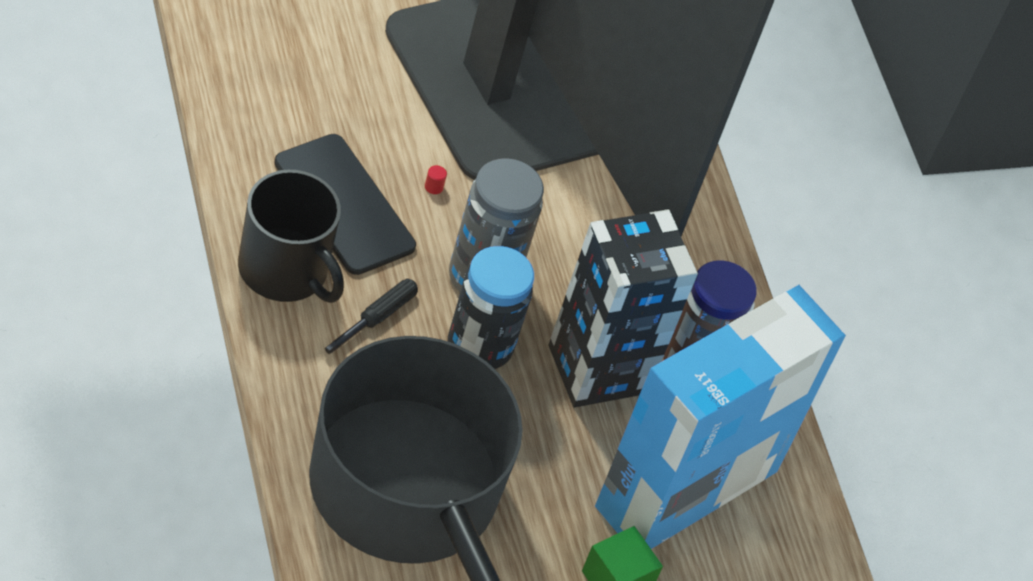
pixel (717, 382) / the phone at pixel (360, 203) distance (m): 0.5
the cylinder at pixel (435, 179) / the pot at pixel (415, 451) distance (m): 0.3
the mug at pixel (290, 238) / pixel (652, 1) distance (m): 0.4
